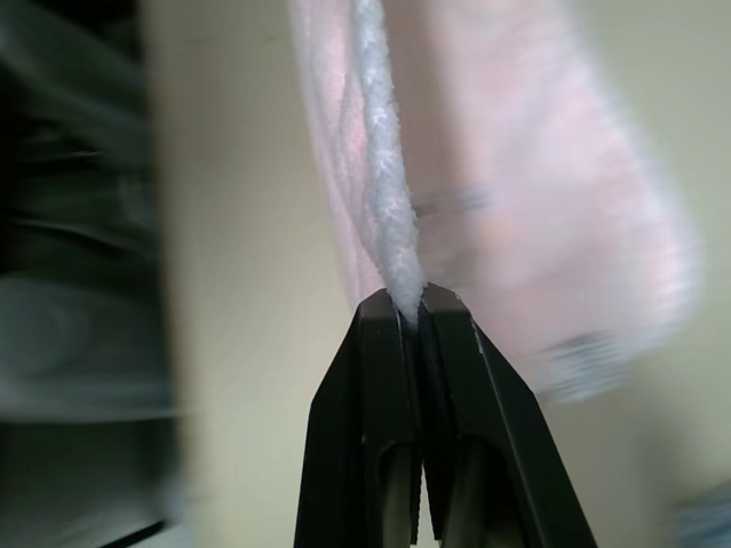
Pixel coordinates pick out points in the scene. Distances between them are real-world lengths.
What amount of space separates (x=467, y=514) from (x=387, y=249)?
0.046m

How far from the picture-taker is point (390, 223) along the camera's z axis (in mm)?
87

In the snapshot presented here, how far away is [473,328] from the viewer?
0.072 meters

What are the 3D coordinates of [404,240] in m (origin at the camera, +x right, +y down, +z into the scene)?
(0.007, -0.006, 0.086)

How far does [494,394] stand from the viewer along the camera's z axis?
2.49 inches

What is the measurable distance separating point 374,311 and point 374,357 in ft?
0.037

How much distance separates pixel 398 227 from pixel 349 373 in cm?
3.1

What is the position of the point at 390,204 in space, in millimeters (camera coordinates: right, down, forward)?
(5, -14, 88)

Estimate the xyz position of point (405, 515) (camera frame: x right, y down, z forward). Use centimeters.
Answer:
(0.6, 3.3, 6.2)

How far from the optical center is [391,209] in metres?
0.087

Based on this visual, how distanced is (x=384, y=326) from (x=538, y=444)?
28mm

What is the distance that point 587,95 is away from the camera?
0.220m

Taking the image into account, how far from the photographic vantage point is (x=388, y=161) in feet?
0.293

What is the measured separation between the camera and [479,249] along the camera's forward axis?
0.192 m

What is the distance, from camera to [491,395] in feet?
0.206

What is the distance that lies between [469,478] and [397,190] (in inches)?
2.07

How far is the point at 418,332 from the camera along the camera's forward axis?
7.8 centimetres
